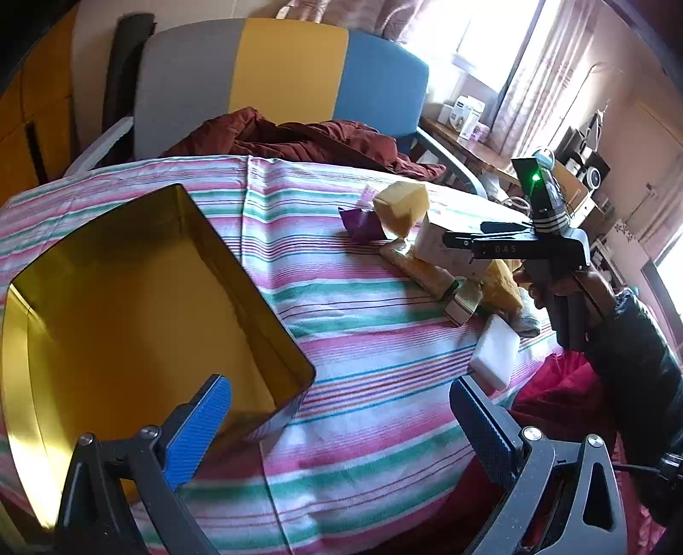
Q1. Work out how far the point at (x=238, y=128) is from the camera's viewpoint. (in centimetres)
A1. 46.1 centimetres.

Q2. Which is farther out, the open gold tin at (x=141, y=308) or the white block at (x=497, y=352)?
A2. The white block.

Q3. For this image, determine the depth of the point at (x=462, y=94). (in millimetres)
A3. 1026 millimetres.

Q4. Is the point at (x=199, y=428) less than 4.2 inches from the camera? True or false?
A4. True.

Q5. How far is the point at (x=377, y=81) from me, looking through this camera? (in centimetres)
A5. 72.1 centimetres.

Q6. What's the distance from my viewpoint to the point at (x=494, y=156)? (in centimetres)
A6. 108.6 centimetres.

